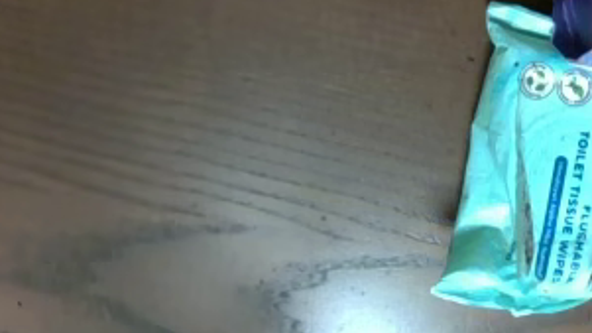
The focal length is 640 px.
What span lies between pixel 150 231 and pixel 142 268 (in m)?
0.02

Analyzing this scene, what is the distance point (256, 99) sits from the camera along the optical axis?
10.94 inches

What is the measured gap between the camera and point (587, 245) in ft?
0.75

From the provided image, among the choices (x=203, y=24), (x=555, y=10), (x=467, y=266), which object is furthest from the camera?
(x=203, y=24)

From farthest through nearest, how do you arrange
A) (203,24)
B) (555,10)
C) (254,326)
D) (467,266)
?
(254,326), (203,24), (467,266), (555,10)

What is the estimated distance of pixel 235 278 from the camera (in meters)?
0.30

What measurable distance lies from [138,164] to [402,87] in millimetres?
117

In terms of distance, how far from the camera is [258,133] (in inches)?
11.07

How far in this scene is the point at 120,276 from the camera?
306mm

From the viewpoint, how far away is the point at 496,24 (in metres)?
0.24

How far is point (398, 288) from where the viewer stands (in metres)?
0.29

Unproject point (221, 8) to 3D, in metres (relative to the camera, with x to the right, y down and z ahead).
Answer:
(-0.029, -0.064, 0.271)

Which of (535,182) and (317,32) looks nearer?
(535,182)

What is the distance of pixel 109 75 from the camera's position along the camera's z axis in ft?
0.93

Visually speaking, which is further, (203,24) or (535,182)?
(203,24)

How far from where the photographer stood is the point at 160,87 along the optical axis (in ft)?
0.93

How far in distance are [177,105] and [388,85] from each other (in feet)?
0.29

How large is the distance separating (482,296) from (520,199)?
0.140 ft

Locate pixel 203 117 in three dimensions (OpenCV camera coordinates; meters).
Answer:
(-0.037, -0.021, 0.283)

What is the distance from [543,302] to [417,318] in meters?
0.07

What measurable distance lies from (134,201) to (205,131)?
45mm

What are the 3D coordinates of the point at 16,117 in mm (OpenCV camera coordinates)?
(-113, -20, 294)

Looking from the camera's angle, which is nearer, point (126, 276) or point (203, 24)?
point (203, 24)
